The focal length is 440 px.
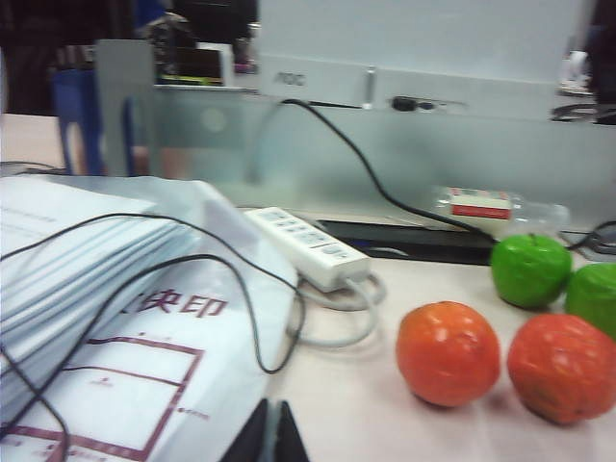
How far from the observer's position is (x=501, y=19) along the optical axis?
712mm

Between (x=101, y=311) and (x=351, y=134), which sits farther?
(x=351, y=134)

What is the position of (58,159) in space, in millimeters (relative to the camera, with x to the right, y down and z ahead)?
(-504, -142, 858)

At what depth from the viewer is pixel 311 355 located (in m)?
0.383

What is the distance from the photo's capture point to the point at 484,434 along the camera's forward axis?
12.42 inches

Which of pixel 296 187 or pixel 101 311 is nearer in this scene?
pixel 101 311

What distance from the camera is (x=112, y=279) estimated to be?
0.353 meters

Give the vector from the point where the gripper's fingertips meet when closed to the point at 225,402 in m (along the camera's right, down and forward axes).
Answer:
(-0.053, 0.080, 0.207)

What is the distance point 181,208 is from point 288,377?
24.3 centimetres

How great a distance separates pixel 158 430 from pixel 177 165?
1.579ft

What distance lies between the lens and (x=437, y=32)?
0.741m

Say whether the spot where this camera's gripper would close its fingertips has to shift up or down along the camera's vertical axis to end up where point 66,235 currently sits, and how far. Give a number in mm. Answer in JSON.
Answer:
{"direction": "up", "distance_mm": 35}

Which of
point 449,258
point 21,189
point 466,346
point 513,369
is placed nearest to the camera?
point 466,346

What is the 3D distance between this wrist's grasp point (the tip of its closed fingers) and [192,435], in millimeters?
212

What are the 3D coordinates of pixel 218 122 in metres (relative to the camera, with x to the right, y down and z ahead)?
(-0.146, -0.162, 0.649)

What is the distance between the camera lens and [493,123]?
2.089 ft

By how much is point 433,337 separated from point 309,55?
2.141ft

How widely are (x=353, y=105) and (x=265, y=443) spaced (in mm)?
788

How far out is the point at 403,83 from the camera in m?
0.775

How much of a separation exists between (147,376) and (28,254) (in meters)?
0.142

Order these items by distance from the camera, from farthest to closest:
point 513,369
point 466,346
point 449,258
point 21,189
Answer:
point 449,258 > point 21,189 > point 513,369 > point 466,346

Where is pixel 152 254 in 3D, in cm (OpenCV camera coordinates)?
(-14.6, 2.0, 39.2)

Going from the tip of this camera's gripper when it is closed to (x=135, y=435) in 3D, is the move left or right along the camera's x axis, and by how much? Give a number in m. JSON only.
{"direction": "left", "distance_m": 0.100}

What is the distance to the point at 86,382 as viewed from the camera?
29.6cm

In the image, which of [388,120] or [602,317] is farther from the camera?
[388,120]

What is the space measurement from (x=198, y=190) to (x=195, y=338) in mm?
214

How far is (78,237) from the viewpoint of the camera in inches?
14.75
